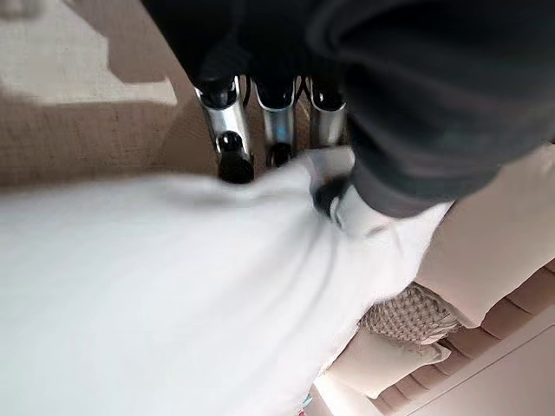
is the camera less than 20 centimeters away from the spot at pixel [231, 51] -> Yes
Depth estimate for the spot at pixel [446, 309], please. Round it. Use a full sentence. -> The camera's distance to the spot at pixel [446, 309] comes out to 88 centimeters.
What's the distance to the spot at pixel [391, 114] from the camera position? Round it. Use a full sentence. -> As far as I can tell, the spot at pixel [391, 114] is 9 centimeters from the camera.
So how far away from us is the spot at pixel [231, 22] in this picture? Round it. Use a full sentence. -> The photo places the spot at pixel [231, 22] at a depth of 9 centimeters.
How far is the spot at pixel [298, 26] from where the picture was taken? Round it. Use a full sentence. -> In this image, the depth of the spot at pixel [298, 26] is roughly 9 centimeters.
Measure how far the spot at pixel [231, 22] and the spot at pixel [391, 114] are from each other. Round it. Use a full sentence. -> As the crow flies, the spot at pixel [231, 22] to the spot at pixel [391, 114] is 6 centimeters.
